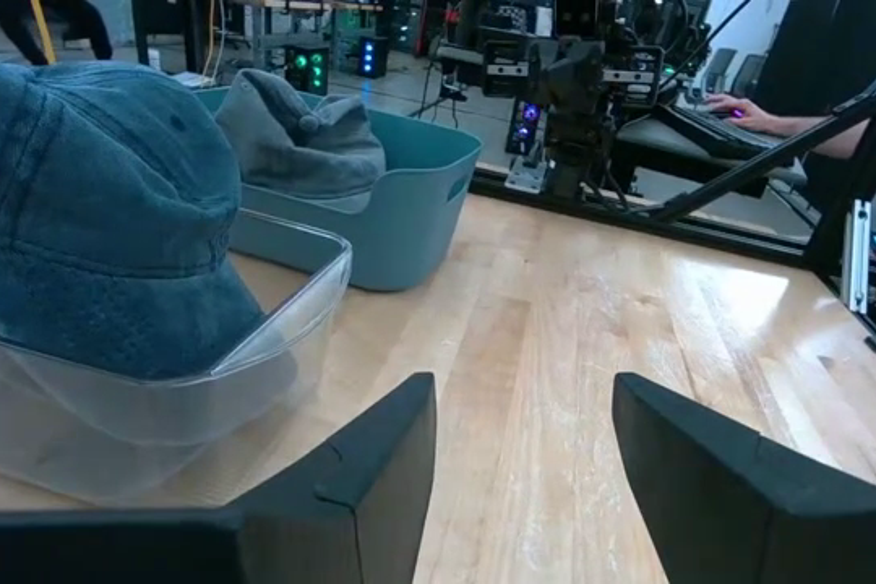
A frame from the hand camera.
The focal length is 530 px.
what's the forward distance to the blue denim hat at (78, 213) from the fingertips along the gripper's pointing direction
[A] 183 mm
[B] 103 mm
B
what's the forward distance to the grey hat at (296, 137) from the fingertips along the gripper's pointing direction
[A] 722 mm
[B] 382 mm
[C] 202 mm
B
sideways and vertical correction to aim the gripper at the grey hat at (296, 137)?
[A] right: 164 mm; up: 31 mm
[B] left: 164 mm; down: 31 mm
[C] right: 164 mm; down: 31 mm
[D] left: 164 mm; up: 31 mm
D
